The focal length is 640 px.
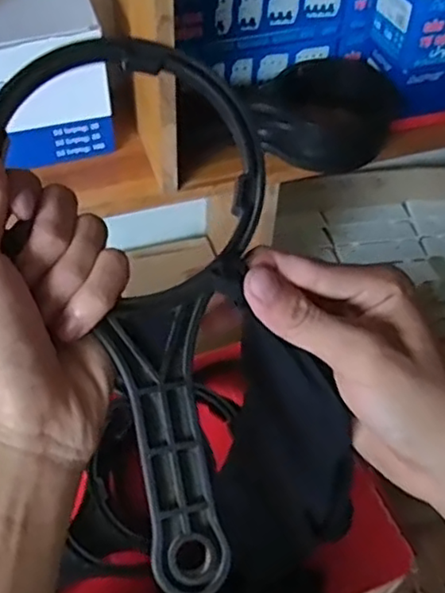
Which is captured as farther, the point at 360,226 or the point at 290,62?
the point at 360,226

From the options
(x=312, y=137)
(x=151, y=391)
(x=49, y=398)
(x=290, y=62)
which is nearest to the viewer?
(x=49, y=398)

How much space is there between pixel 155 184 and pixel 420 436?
16.95 inches

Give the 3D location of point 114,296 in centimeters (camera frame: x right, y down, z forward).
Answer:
(-4.6, 0.0, 26.9)

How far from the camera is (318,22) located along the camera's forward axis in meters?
0.69

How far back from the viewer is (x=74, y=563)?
48.7 centimetres

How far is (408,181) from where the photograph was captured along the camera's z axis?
1041 millimetres

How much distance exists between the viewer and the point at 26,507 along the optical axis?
248mm

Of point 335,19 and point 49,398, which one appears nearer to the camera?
point 49,398

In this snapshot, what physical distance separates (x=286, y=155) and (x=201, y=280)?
0.44 m

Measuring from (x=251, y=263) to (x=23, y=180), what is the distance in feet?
0.35

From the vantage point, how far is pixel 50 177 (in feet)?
2.21

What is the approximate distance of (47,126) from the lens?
25.56 inches

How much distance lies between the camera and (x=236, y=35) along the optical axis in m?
0.67

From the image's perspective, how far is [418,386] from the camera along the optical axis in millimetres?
289

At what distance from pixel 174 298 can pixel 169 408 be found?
0.05 metres

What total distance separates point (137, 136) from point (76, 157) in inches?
3.03

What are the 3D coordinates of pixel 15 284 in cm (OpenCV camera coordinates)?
(-8.2, -0.5, 25.1)

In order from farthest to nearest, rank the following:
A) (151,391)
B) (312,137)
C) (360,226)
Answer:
(360,226) → (312,137) → (151,391)

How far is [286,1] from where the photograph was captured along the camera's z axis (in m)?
0.66

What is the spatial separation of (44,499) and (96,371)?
0.05m

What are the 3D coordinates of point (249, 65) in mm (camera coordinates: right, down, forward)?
(31, -261, 701)

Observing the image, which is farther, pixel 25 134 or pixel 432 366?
pixel 25 134
